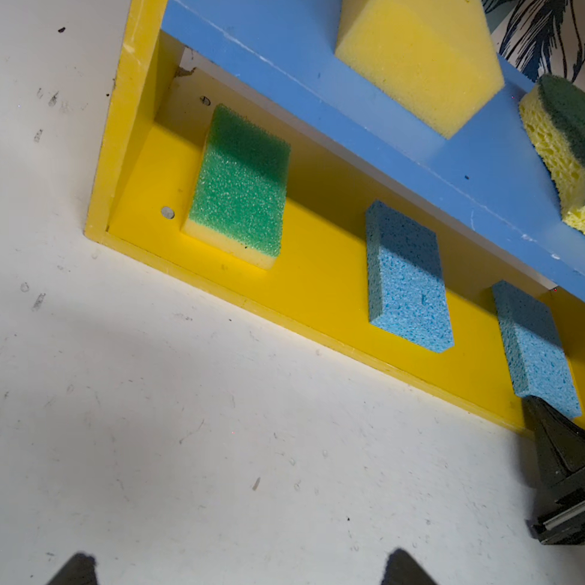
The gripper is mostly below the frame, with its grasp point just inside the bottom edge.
fingertip move to the green sponge at [241, 187]: Right: 1 cm / up: 5 cm / forward: 24 cm
tool tip to the blue sponge at [405, 274]: 30 cm
move to the yellow sponge at [414, 41] in tool frame: Right: 8 cm / up: 11 cm / forward: 14 cm
